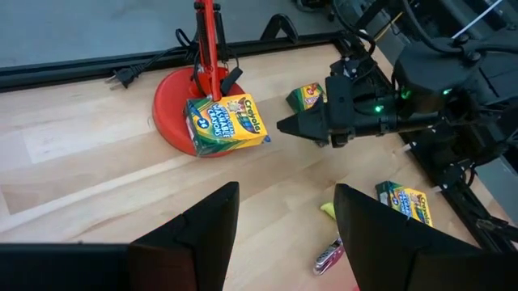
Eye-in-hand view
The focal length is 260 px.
### To pick up the yellow-green crayon box at (225,125), how wide is it across, in centimetres?
10.2 cm.

### Checking: how far is the yellow-green crayon box at (225,125) from my camera right now, in centimetres?
35.5 cm.

